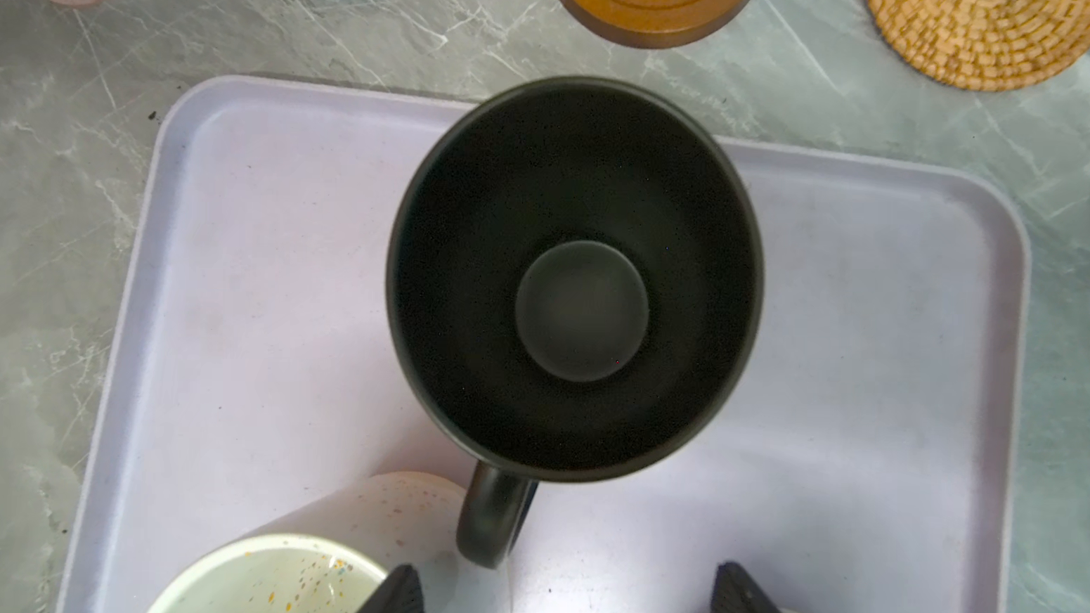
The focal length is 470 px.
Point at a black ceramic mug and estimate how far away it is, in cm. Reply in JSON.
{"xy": [575, 273], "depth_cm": 20.0}
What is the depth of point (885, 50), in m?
0.22
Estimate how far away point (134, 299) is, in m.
0.21
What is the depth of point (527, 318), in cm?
20.0
